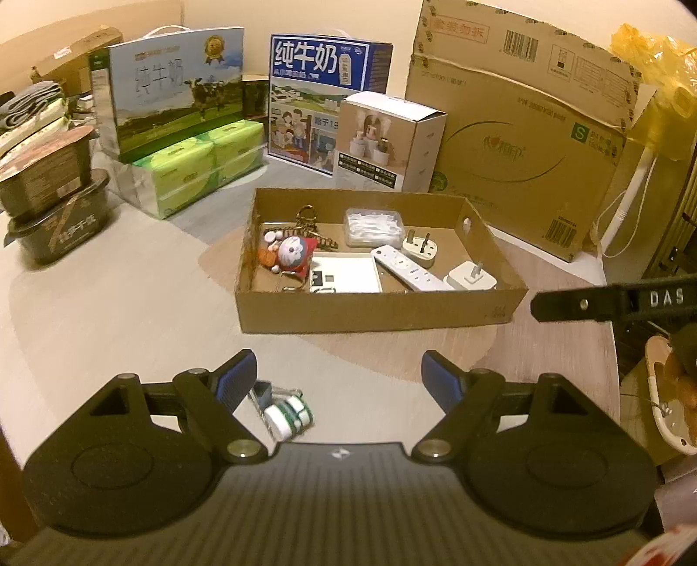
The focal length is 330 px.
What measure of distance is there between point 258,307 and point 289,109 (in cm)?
46.3

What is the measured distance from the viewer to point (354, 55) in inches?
18.16

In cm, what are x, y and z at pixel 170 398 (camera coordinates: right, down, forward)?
(-5.1, 3.7, 8.3)

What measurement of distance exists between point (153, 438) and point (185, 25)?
6.614 ft

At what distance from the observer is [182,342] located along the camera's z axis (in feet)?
1.052

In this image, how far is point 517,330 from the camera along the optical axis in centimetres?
38.6

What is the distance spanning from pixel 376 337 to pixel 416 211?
24.2 centimetres

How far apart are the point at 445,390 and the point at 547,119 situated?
509mm

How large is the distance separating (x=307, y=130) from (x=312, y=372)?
48.1 cm

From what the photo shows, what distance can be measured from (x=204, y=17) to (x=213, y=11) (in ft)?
0.230

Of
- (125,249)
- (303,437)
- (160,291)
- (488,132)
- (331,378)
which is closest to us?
(303,437)

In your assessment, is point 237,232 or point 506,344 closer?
point 506,344

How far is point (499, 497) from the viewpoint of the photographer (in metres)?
0.042

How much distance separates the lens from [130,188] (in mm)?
473

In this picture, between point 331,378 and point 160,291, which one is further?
point 160,291

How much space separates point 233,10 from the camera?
1.105m

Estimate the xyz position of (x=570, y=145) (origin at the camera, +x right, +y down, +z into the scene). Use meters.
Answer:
(0.378, -0.214, 0.401)

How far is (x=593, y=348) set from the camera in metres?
0.366

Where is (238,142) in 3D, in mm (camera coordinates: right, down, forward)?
(-187, -246, 546)

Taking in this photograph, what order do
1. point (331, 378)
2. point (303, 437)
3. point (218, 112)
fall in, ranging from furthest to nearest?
point (218, 112), point (331, 378), point (303, 437)

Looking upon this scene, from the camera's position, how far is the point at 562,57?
1.086 ft

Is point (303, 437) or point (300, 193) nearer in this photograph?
point (303, 437)

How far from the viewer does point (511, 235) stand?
55.6 cm
